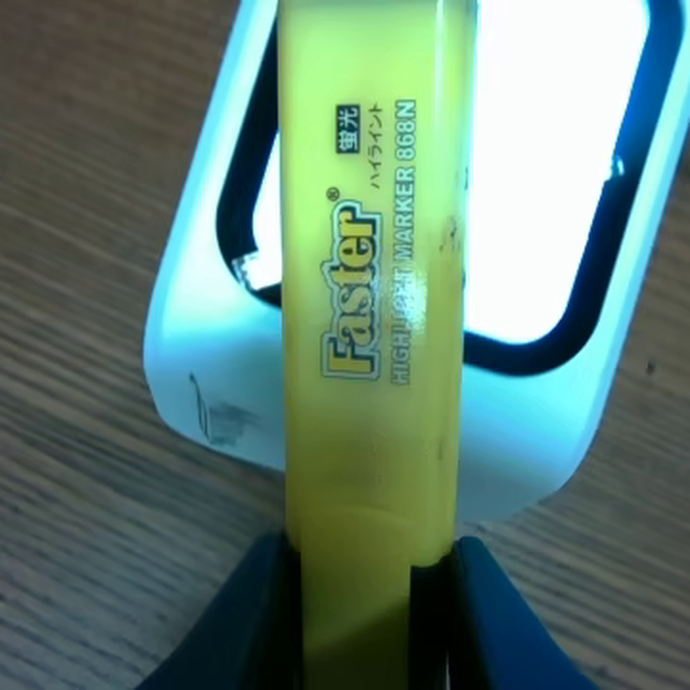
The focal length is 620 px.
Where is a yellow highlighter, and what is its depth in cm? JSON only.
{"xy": [374, 54], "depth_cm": 7.4}
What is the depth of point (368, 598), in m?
0.08
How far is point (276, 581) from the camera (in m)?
0.08
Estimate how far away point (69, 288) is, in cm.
17.2
